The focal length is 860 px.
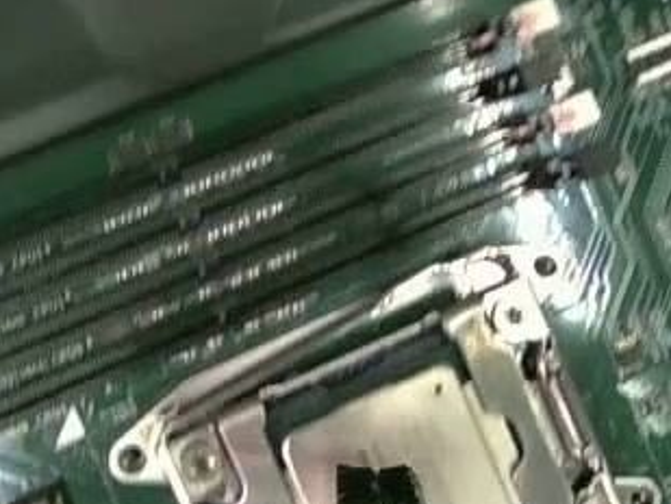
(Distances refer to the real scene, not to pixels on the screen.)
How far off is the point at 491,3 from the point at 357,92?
0.117ft

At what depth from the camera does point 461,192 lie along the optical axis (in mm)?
181

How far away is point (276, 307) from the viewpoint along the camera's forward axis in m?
0.177

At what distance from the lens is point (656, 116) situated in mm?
189

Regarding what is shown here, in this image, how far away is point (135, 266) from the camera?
0.565 ft

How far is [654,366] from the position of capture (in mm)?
193

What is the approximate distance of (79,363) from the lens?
172mm

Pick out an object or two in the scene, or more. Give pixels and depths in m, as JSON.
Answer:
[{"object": "cpu", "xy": [383, 420], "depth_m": 0.175}]

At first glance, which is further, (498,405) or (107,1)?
(498,405)

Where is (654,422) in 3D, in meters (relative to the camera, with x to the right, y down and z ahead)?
(0.070, 0.037, 0.193)

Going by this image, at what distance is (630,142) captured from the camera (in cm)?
18.8

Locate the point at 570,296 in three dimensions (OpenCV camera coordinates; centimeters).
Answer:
(5.1, 0.9, 18.8)

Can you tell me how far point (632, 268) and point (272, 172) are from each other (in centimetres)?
8.2

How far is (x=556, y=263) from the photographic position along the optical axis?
18.7 centimetres

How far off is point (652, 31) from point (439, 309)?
79 mm

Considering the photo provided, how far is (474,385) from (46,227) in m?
0.091

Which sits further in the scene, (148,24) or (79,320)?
(79,320)
